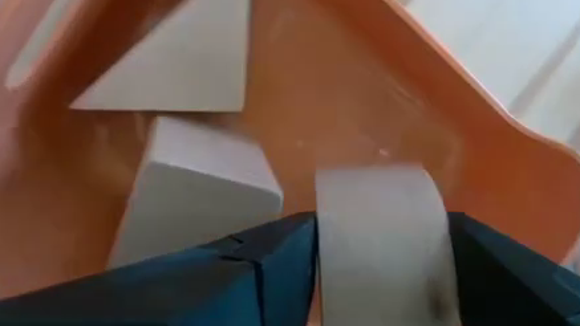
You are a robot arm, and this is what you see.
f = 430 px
For this image, determine the depth of the tan cube seen at column 199, row 192. (Unit: inches)
Answer: 4.1 inches
For this image, determine the depth of the tan block seen at column 380, row 263. (Unit: inches)
Answer: 3.6 inches
For this image, determine the depth of the tan wedge seen at column 178, row 48. (Unit: inches)
Answer: 5.4 inches
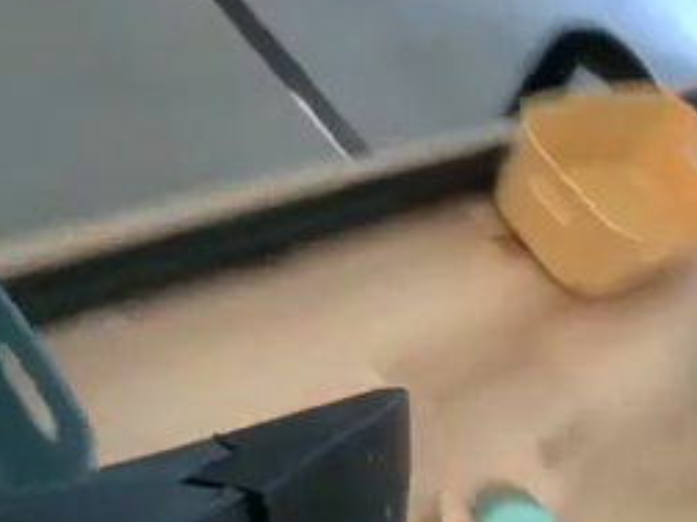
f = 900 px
For this image, determine the depth of point column 524, row 48. (Unit: inches)
Answer: 95.0 inches
For this image, determine the depth of point column 95, row 316. (Unit: inches)
Answer: 14.9 inches
For this image, determine the depth of point column 546, row 191. (Unit: inches)
Answer: 18.2 inches
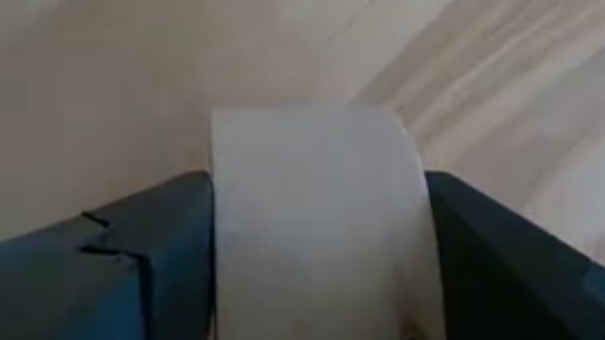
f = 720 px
For this image, determine the depth of the tan block seen at column 321, row 279. (Unit: inches)
Answer: 3.6 inches
For this image, determine the depth of point column 506, row 226. (Unit: inches)
Answer: 3.5 inches
For this image, determine the depth of point column 597, row 111. (Unit: inches)
Answer: 7.7 inches
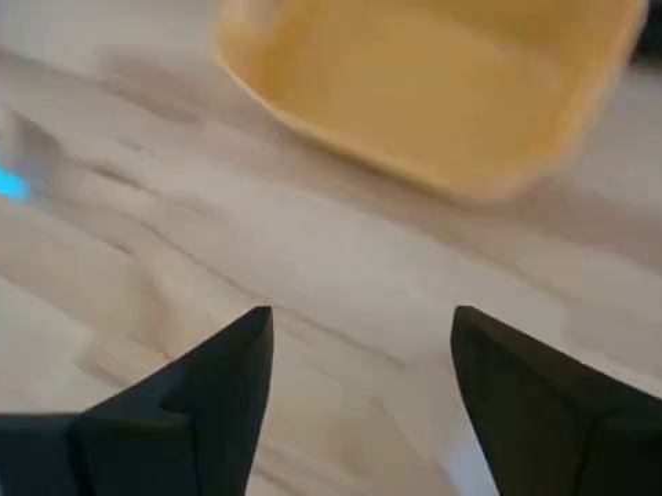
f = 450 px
For this image, determine the depth of the yellow tray seen at column 429, row 83. (Unit: inches)
Answer: 8.9 inches
For this image, determine the depth of point column 3, row 156. (Unit: inches)
Answer: 10.3 inches
For this image, determine the depth of point column 519, row 102. (Unit: inches)
Answer: 8.2 inches
